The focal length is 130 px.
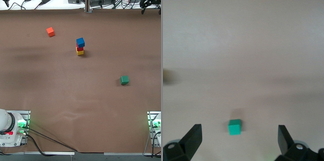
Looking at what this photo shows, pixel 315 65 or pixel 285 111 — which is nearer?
pixel 315 65

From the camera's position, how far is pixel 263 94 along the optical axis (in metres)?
0.57

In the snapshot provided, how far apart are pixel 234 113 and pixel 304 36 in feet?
1.46

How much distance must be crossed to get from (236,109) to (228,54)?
0.25m

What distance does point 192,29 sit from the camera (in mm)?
524

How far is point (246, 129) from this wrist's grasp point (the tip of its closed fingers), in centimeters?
48.5

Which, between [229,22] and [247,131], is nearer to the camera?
[229,22]

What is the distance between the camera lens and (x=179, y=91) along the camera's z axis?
58.5cm

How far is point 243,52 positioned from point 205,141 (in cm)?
46.0

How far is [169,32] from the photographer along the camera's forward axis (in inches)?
20.89

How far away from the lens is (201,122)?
0.61m

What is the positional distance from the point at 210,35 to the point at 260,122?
1.441 feet

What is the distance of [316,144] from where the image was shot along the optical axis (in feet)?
2.03

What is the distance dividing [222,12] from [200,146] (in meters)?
0.62

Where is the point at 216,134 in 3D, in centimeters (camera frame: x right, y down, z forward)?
(-12.8, 26.1, 62.7)

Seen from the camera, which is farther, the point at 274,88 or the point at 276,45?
the point at 274,88

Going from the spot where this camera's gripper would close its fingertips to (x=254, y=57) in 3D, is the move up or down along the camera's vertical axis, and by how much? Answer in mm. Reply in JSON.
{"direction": "up", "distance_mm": 154}

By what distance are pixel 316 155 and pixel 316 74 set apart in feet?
1.71

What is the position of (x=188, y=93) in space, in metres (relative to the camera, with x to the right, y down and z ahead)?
(-0.244, 0.057, 0.585)

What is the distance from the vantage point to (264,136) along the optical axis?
0.62m

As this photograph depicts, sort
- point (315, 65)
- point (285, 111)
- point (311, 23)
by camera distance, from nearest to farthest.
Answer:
point (311, 23) → point (315, 65) → point (285, 111)

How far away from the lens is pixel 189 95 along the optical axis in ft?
1.93

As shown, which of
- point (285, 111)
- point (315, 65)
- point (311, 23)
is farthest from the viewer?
point (285, 111)

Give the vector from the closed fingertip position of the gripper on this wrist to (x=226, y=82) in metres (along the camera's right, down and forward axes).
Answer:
(-0.072, -0.049, 0.404)

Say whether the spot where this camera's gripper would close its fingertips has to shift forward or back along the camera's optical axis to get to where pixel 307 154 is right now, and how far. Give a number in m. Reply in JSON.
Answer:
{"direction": "back", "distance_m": 0.066}

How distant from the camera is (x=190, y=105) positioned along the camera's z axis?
1.962 ft

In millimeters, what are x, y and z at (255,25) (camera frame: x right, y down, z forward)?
(47, -217, 511)
